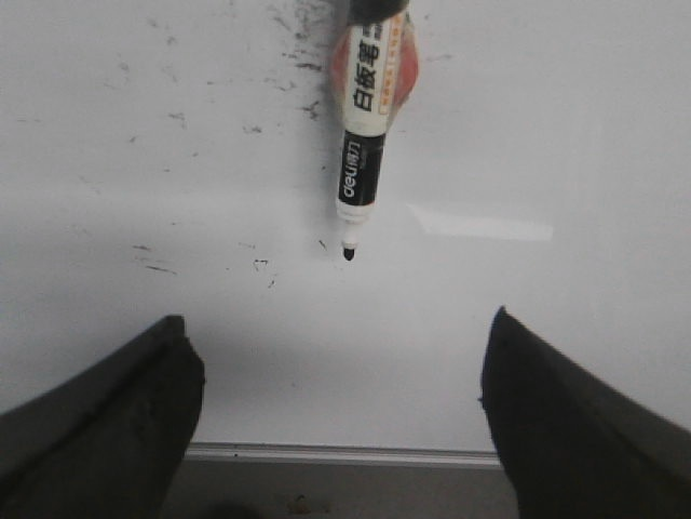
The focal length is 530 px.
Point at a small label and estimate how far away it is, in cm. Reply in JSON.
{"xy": [361, 162], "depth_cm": 17.7}
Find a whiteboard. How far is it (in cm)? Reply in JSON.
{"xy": [171, 134], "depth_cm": 20.2}
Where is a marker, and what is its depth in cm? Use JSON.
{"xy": [368, 54], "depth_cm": 15.7}
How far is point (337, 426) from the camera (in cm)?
31.1
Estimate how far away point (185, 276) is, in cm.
24.3
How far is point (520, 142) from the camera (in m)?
0.203
